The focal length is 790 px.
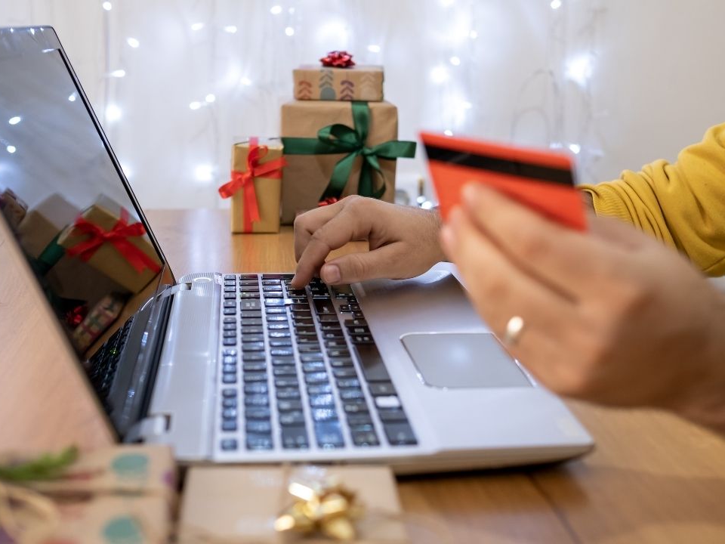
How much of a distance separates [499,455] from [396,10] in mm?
1564

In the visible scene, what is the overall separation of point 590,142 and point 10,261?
1.52 meters

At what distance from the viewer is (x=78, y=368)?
0.50m

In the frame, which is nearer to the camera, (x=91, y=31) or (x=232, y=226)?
(x=232, y=226)

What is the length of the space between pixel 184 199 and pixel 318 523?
1.63m

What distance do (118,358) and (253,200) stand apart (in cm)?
58

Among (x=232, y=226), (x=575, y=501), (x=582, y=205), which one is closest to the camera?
(x=582, y=205)

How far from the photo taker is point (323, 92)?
128 centimetres

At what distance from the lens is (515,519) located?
1.58 ft

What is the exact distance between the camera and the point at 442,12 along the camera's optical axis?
1902mm

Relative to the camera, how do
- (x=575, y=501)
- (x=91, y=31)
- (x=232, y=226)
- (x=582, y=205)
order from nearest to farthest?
1. (x=582, y=205)
2. (x=575, y=501)
3. (x=232, y=226)
4. (x=91, y=31)

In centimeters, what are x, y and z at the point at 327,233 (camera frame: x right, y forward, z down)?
(-4, 88, -4)

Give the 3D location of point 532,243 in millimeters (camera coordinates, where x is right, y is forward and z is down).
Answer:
(89, 412, -15)

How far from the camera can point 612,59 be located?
6.48ft

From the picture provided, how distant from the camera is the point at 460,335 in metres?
0.72

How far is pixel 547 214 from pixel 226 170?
1.62 metres

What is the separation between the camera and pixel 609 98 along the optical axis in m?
2.01

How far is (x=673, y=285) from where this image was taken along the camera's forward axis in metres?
0.41

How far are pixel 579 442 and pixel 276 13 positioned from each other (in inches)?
61.3

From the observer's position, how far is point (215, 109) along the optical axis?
1.90 meters

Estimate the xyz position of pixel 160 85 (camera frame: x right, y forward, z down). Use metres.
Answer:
(-0.48, 1.87, -0.44)

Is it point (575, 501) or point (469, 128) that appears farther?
point (469, 128)
